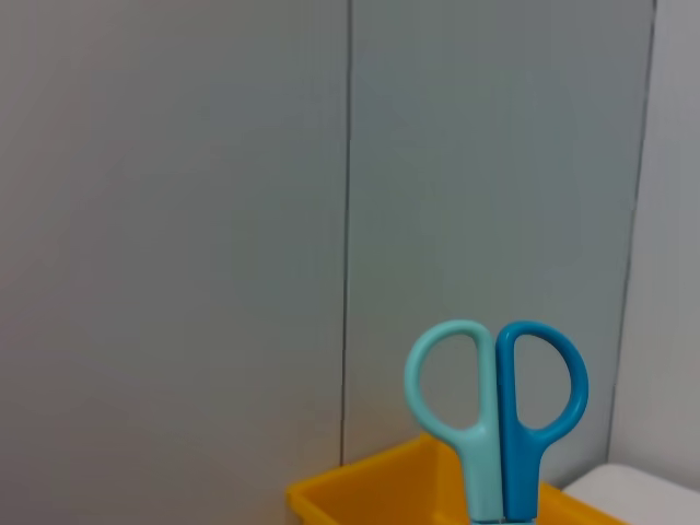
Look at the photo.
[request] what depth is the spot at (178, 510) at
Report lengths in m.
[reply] 0.360m
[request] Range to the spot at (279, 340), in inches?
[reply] 15.3in
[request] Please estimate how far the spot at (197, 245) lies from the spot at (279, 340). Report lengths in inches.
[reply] 3.2in
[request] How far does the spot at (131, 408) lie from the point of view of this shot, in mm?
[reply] 331mm
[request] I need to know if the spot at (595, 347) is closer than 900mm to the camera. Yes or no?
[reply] yes
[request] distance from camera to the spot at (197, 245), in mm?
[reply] 342mm
